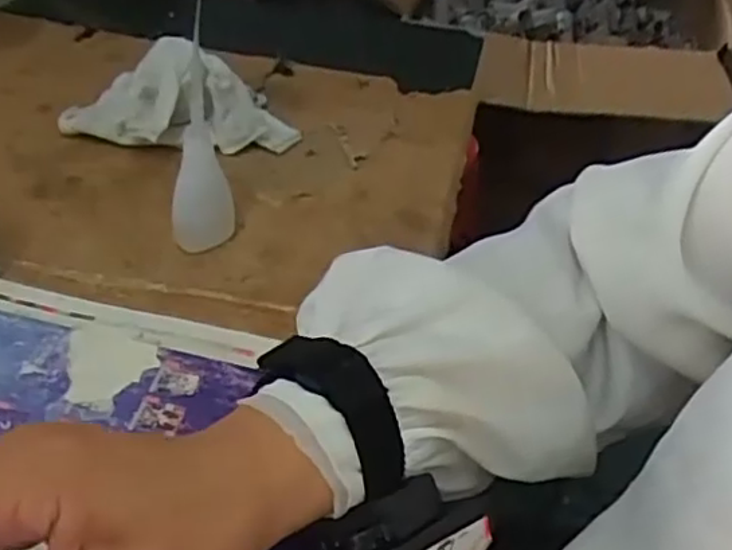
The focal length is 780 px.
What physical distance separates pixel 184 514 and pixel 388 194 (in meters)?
0.317

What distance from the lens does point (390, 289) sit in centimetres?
31.2

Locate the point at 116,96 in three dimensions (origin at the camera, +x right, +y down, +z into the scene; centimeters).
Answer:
(-16.6, -11.5, 51.3)

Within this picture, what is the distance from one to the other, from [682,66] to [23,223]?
45.23 inches

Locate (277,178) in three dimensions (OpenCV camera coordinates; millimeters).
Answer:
(-59, -59, 501)

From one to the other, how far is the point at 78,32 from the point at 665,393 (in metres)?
0.507

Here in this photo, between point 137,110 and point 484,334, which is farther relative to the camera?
point 137,110

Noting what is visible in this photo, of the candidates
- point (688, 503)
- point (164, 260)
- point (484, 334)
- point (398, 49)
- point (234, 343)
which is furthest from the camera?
point (398, 49)

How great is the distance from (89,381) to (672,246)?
0.818 ft

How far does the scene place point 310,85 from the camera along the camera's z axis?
594mm

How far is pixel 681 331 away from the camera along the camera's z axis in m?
0.321

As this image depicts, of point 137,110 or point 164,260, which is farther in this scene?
point 137,110

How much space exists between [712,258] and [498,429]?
9.8 centimetres

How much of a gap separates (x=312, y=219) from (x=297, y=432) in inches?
9.18

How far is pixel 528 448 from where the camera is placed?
0.305 metres

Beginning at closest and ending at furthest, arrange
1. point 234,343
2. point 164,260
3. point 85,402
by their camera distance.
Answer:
1. point 85,402
2. point 234,343
3. point 164,260

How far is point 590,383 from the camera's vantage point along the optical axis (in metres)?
0.348

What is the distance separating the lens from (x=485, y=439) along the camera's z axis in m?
0.295

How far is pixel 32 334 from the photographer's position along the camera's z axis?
36.6cm

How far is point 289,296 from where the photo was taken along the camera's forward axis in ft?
1.342

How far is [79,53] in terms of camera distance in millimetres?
610

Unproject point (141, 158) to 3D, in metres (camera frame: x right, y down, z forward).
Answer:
(-0.144, -0.072, 0.494)
